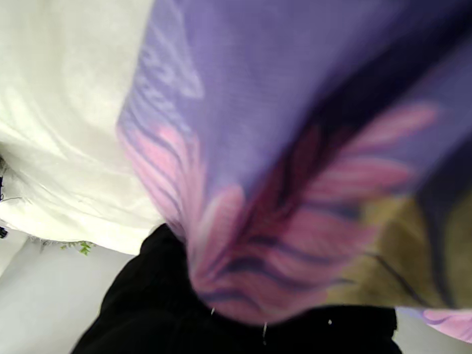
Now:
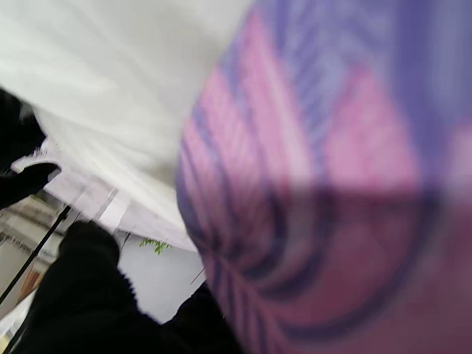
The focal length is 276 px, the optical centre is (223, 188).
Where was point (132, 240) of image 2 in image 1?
[52, 245]
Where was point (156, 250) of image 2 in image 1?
[82, 251]
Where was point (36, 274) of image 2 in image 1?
out of view
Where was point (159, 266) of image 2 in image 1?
[88, 267]
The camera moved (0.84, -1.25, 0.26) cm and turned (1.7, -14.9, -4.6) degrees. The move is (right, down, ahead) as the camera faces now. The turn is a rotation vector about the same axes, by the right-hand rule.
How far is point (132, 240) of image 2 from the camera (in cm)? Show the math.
Same point in image 1: (52, 245)
Lens distortion: small
Corrected for the turn = (52, 245) rotated by (-1.7, 14.9, 4.6) degrees = (135, 237)
Shift in x = 135 - 132 = 3 px, too small to triangulate
Estimated depth ~ 87.6 cm
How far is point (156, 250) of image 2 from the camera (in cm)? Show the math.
Same point in image 1: (82, 251)
Lens distortion: small
Corrected for the turn = (82, 251) rotated by (-1.7, 14.9, 4.6) degrees = (159, 246)
Shift in y = 246 - 250 = -4 px, too small to triangulate
Estimated depth ~ 82.5 cm
